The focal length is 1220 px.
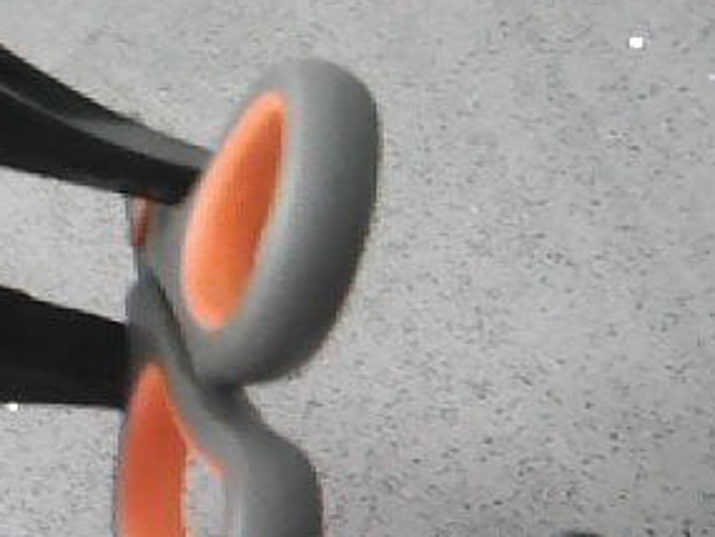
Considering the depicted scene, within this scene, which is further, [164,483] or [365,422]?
[365,422]

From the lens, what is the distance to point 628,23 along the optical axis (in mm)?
545

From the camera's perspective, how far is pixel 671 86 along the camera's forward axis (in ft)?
1.665

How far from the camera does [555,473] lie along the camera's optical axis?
41.9 cm

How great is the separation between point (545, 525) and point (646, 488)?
0.113 ft

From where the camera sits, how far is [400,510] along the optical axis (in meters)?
0.441

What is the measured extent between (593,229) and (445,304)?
0.063m

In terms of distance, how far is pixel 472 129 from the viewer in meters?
0.554

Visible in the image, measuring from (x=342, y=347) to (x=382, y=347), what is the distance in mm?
20

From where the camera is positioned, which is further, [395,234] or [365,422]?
[395,234]

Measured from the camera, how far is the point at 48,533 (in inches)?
20.77

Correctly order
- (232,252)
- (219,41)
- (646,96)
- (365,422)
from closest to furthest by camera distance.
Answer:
(232,252)
(365,422)
(646,96)
(219,41)

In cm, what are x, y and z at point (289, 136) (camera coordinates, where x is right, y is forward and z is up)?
(-0.8, 14.3, 1.5)

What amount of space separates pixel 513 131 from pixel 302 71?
40.1cm

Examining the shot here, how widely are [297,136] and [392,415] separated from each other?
1.106ft

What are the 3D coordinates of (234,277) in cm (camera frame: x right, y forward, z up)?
(-1.6, 15.5, -0.1)

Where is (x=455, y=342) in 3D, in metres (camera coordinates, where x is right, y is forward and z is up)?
(0.037, 0.479, -0.029)

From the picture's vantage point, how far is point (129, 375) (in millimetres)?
198

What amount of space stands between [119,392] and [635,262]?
0.295 metres

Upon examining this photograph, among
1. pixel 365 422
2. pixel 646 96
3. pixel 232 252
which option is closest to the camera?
pixel 232 252

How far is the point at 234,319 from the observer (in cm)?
14.5

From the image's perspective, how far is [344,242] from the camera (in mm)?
137
